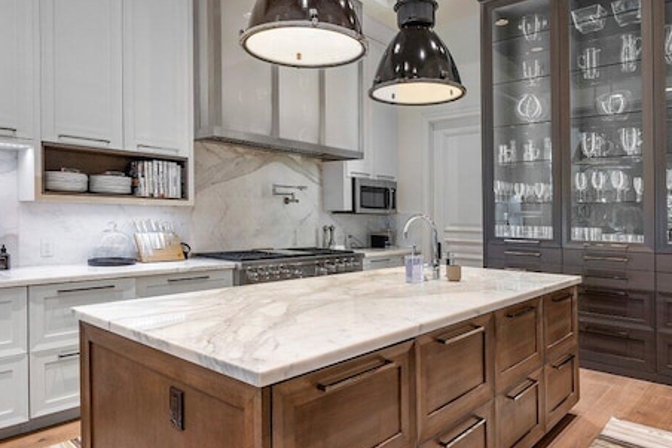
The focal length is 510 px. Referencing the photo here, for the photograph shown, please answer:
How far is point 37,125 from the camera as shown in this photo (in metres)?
3.06

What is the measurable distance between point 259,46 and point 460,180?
12.5ft

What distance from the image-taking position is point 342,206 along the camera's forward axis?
17.0 feet

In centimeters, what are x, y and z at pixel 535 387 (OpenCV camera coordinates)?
(98, 80, 251)

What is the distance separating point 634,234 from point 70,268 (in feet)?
13.1

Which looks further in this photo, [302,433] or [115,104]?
[115,104]

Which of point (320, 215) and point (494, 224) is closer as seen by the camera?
point (494, 224)

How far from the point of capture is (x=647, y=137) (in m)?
3.69

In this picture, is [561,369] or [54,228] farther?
[54,228]

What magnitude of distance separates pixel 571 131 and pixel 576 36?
0.79 m

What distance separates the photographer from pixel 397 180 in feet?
19.5

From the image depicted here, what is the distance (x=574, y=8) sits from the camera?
411 cm

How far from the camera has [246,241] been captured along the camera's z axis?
180 inches

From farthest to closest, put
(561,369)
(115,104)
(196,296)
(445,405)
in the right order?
(115,104) → (561,369) → (196,296) → (445,405)

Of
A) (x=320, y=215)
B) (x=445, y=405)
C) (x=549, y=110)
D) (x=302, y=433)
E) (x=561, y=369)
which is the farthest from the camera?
(x=320, y=215)

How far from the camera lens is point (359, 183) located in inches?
208

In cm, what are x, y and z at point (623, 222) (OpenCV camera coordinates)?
(222, -1, 391)

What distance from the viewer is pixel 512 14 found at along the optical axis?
14.6 feet

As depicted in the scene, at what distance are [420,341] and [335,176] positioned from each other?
3681 mm

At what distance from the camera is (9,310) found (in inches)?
107

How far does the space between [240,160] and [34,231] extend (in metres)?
1.74

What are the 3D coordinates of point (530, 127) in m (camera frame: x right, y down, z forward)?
(1.68, -0.84, 4.36)

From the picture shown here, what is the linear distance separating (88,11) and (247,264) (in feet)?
6.47
